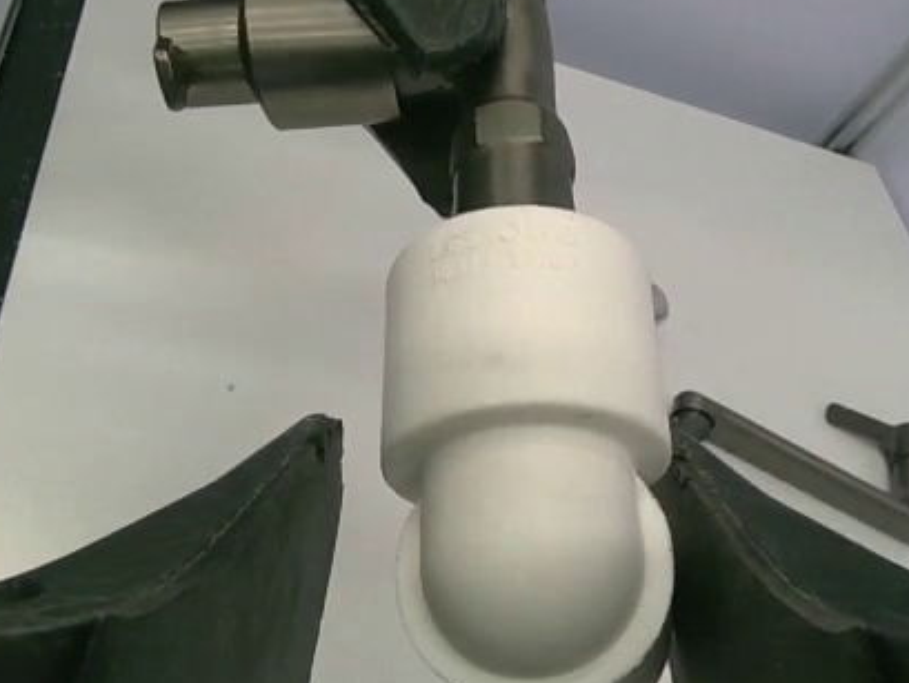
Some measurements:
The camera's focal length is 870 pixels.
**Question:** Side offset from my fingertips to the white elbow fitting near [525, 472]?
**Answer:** 0.5 centimetres to the right.

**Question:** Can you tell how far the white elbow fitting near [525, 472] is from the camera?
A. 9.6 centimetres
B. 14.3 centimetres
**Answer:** A.

